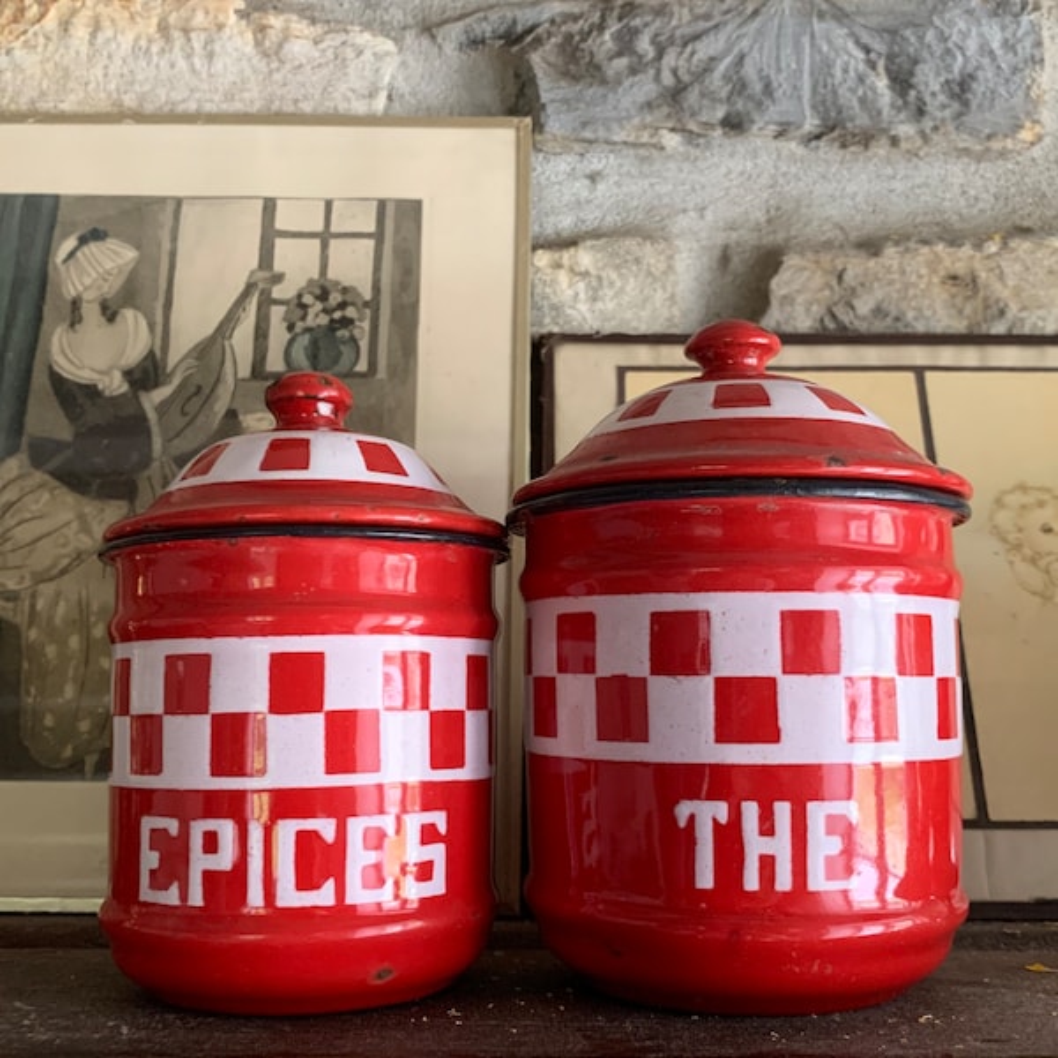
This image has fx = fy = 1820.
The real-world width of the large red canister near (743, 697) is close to four inches.
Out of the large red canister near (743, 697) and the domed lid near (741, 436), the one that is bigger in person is the large red canister.
